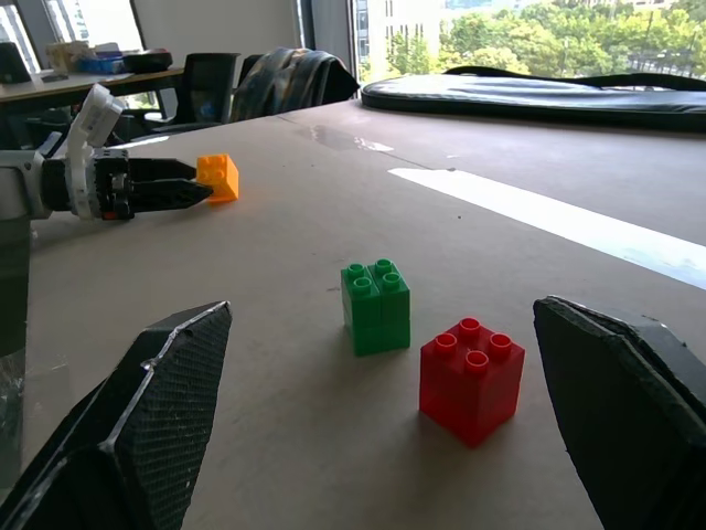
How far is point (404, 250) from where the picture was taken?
Approximately 0.322 m.
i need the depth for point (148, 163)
Approximately 0.415 m.
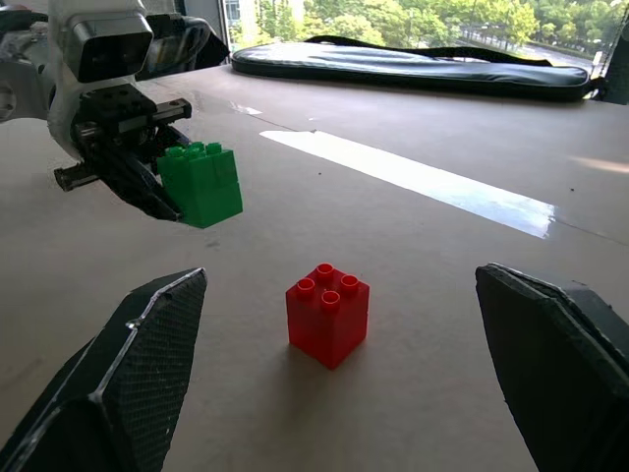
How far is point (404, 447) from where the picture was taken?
Approximately 0.162 m.
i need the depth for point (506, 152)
Approximately 0.402 m.
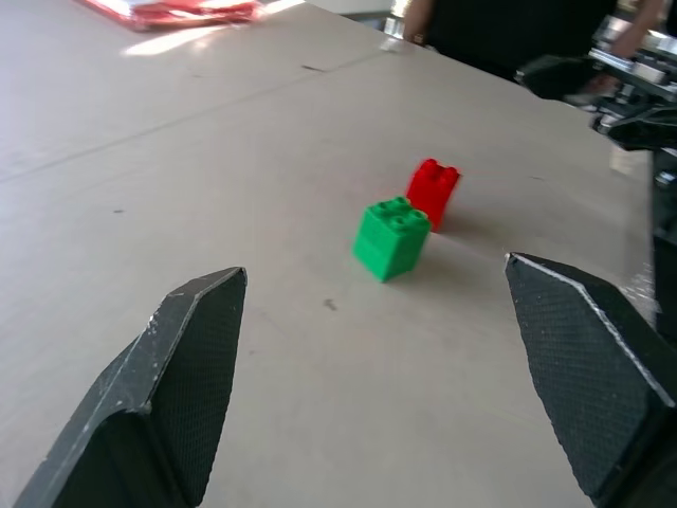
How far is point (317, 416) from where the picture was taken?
Approximately 0.185 m.
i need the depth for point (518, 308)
Approximately 0.098 m.
